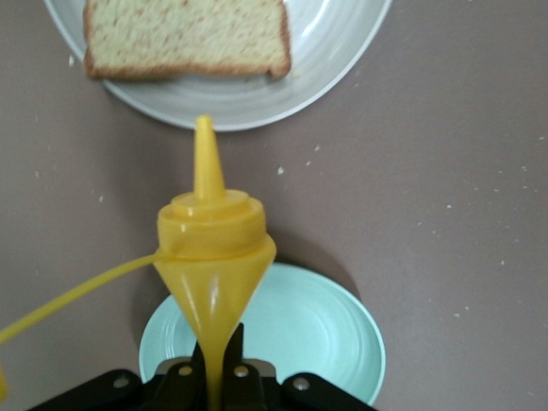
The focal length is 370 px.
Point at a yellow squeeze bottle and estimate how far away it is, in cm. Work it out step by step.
Pixel: (218, 249)
Endpoints: (169, 288), (275, 255)
Size in the image = sqrt((275 - 169)**2 + (288 - 255)**2) = 111 px
Physical size ~ 3.9 cm
Distance from the camera = focal length * physical size / size in the image = 370 * 3.9 / 111 = 13.0 cm
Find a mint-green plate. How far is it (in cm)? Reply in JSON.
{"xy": [306, 325], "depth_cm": 30.3}
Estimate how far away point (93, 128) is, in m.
0.253
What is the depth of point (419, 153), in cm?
25.4
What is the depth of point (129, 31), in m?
0.197
